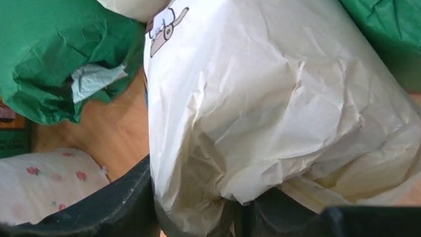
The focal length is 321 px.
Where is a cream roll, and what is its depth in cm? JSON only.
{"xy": [272, 92], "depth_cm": 9.2}
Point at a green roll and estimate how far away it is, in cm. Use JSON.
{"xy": [48, 33], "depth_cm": 19.3}
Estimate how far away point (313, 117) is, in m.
0.090
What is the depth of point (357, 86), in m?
0.093
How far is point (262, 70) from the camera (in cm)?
9.2
